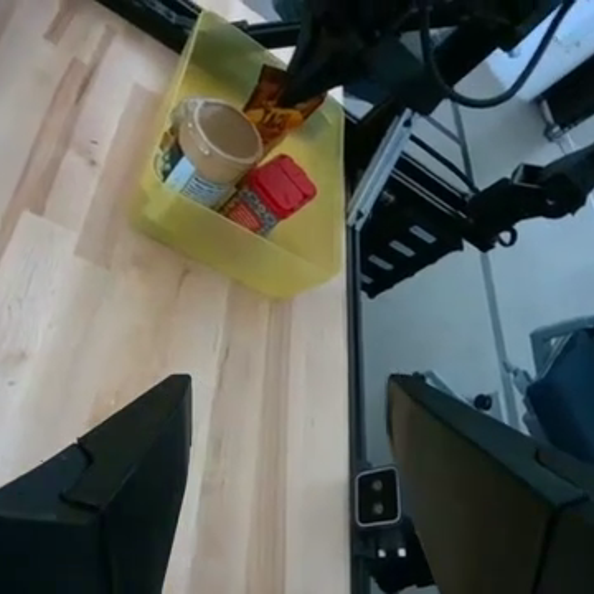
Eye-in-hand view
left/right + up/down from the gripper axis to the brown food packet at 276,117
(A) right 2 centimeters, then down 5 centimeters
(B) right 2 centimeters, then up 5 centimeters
B
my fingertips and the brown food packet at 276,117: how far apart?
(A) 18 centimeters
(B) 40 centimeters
B
